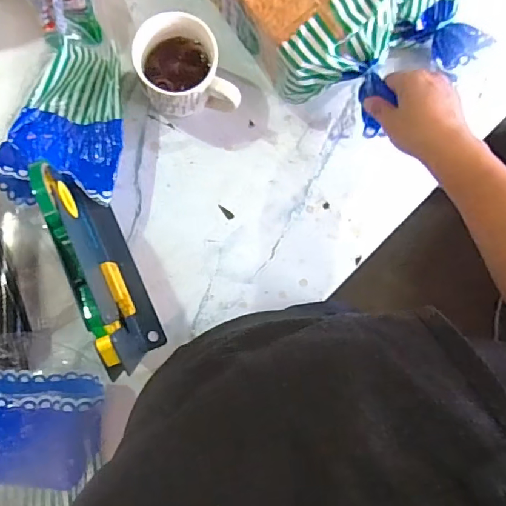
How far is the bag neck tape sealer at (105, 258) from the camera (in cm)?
48.1
